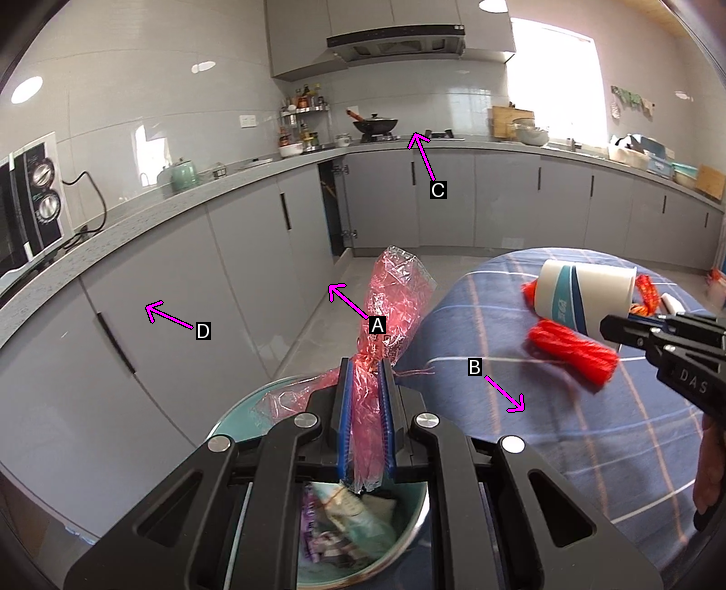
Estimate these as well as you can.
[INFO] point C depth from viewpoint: 190.4 cm
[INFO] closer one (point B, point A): point B
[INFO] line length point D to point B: 65.6 cm
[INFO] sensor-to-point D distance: 46.5 cm
